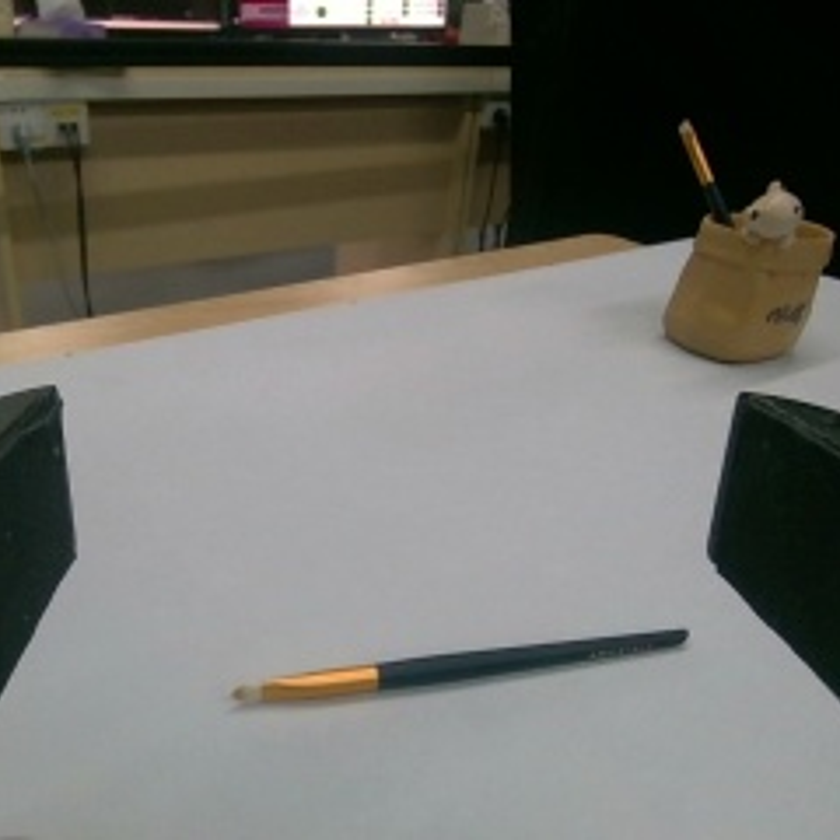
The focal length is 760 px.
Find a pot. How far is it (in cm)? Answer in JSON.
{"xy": [747, 281], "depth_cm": 44.4}
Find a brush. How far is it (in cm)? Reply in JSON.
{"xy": [460, 666], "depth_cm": 23.9}
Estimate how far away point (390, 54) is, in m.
1.402
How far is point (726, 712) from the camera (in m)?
0.232
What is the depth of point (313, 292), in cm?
61.2
